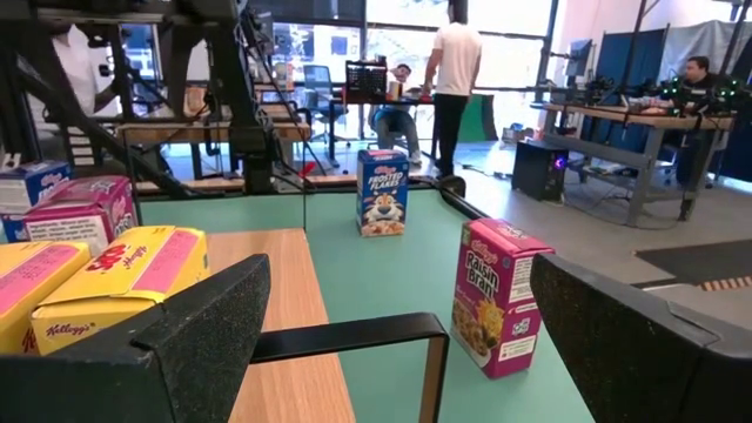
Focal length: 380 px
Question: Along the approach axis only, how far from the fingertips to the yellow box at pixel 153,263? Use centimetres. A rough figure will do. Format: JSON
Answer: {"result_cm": 4}

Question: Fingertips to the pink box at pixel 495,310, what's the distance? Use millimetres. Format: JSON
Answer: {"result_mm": 236}

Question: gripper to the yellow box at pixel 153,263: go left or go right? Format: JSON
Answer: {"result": "left"}

